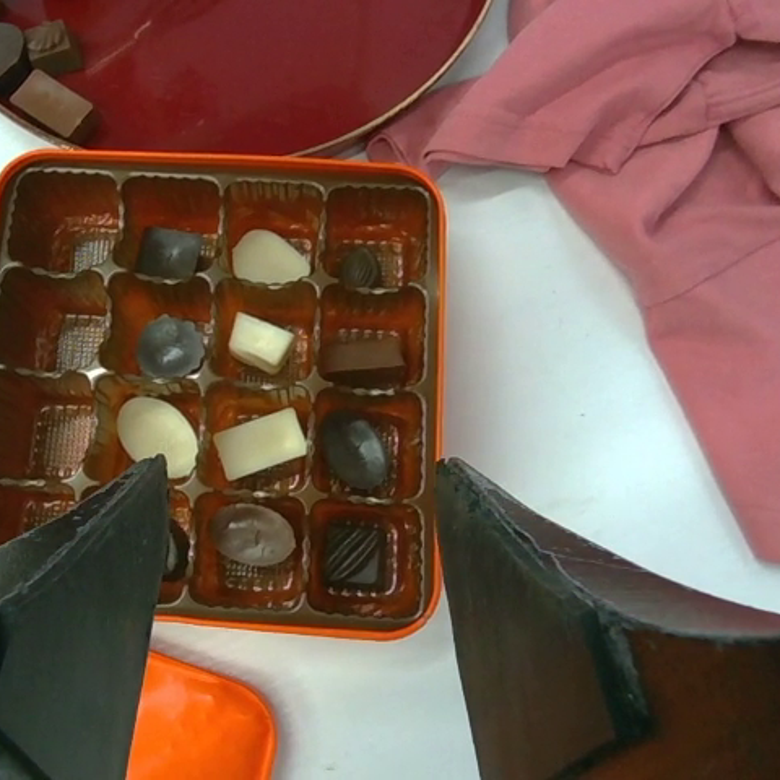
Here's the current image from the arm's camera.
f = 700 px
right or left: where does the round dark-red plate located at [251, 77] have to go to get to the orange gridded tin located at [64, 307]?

Left.

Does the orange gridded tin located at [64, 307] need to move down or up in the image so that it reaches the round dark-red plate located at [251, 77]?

Up.

